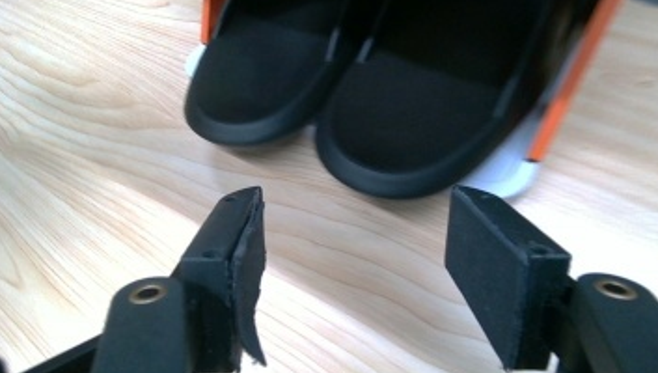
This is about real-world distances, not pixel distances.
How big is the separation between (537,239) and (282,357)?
0.477 ft

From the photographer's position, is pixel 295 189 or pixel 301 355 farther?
pixel 295 189

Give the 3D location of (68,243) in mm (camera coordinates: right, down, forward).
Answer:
(-155, 34, 237)

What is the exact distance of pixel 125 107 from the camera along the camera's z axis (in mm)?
293

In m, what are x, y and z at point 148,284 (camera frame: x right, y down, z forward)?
(-0.030, 0.016, 0.067)

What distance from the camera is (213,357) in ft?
0.241

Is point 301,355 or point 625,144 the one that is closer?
point 301,355

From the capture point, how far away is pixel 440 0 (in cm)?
22.9

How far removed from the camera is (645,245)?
0.630ft

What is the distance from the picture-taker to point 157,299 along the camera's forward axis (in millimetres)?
64

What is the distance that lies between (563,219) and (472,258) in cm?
14.3

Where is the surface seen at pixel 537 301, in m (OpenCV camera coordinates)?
(0.037, 0.021, 0.073)

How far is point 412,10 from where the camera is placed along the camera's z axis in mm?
233

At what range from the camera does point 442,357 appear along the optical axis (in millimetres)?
179

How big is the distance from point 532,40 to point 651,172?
9.5 cm

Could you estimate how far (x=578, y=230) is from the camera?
20.0 cm

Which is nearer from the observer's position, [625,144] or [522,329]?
[522,329]

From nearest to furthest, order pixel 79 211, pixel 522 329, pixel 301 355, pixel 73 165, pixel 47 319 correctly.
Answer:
pixel 522 329 < pixel 301 355 < pixel 47 319 < pixel 79 211 < pixel 73 165

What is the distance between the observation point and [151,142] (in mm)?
271

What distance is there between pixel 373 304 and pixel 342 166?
0.068 meters

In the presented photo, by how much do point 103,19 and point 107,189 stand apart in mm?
192

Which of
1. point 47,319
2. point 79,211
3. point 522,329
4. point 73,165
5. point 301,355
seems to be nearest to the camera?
point 522,329

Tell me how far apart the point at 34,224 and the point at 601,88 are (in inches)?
14.00
